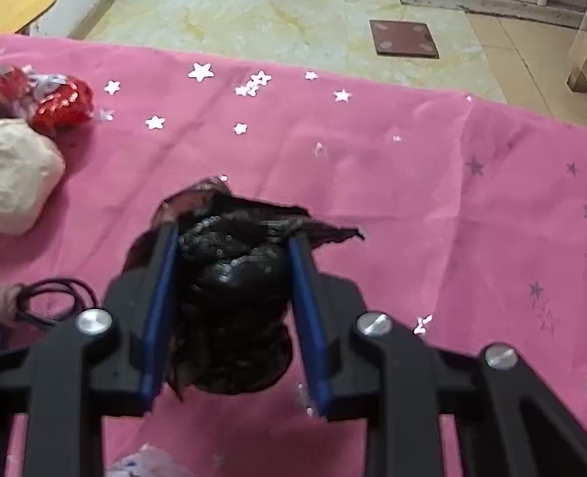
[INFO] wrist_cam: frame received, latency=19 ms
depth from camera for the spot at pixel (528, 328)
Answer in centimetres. 16.6
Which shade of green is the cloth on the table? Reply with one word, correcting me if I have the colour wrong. Pink
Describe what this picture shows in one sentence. A black gripper with blue-edged fingers is around a crumpled, shiny black plastic bag on a pink cloth with silver stars, with a few other items at the left edge.
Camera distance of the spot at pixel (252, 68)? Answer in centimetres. 25.7
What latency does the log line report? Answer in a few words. 19 ms
